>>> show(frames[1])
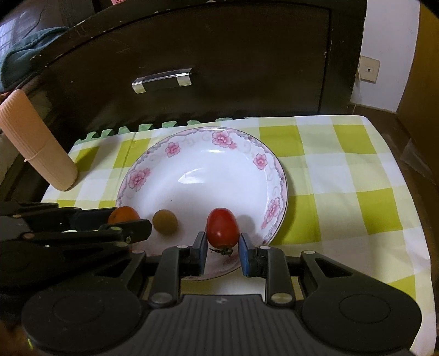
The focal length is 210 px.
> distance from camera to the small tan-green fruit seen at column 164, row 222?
197mm.
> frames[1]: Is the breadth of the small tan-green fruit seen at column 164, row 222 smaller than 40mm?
Yes.
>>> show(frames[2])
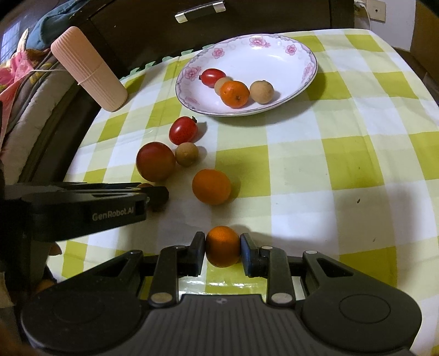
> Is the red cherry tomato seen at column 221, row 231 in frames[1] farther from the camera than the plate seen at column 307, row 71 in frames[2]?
No.
